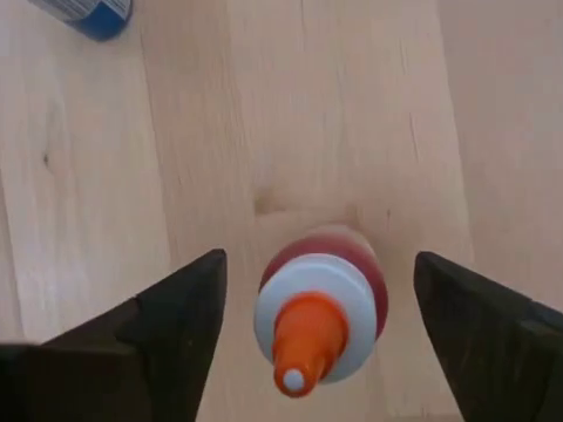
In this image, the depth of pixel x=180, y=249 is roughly 19.2 centimetres.
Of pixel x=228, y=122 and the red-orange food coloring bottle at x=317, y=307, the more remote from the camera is pixel x=228, y=122.
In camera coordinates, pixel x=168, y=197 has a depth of 19.3 centimetres.
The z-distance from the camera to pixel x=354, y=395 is 17.5 centimetres.
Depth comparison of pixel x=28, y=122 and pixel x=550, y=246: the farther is pixel x=28, y=122.
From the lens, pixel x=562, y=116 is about 15.5 centimetres away.
